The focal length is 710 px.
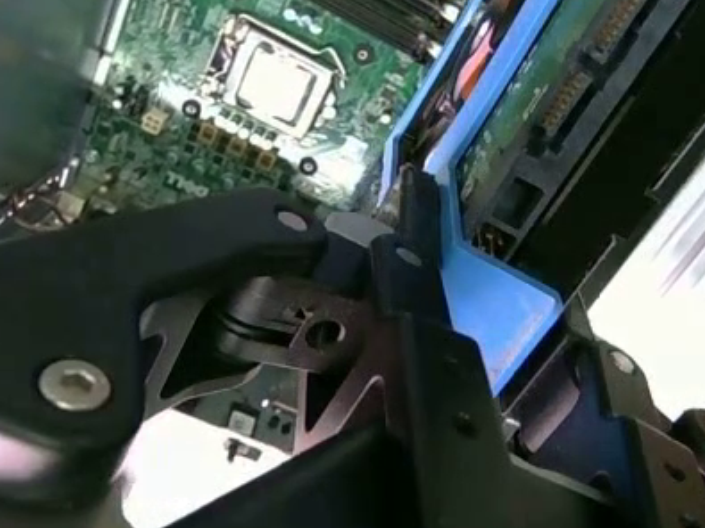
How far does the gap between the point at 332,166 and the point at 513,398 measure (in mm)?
315

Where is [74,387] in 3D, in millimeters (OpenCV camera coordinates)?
(-26, 12, 70)

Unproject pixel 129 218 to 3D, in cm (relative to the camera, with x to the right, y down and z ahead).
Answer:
(-2.9, -0.6, 9.5)

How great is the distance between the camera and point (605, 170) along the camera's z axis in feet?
0.412

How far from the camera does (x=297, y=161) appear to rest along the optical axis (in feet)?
1.428

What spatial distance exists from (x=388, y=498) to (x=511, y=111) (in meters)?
0.089

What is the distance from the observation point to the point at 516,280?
0.414 feet

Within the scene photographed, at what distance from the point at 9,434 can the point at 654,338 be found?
1.633ft

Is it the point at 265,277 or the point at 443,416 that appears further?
the point at 265,277

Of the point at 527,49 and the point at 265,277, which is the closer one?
the point at 265,277

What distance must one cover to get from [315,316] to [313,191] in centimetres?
33.9

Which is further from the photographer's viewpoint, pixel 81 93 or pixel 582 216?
pixel 81 93

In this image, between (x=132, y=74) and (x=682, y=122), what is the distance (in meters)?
0.363

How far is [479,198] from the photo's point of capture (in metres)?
0.138

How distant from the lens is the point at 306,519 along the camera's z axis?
0.226ft

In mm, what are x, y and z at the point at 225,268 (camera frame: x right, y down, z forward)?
(-17, 1, 96)

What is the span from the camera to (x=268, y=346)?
0.107 m

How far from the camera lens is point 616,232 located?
129 millimetres

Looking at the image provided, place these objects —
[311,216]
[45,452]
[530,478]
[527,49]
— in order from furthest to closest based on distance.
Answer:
1. [527,49]
2. [311,216]
3. [530,478]
4. [45,452]

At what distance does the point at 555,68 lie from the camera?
0.409 ft

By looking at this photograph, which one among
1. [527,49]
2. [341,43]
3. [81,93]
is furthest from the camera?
[81,93]

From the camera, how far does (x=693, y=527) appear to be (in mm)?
82
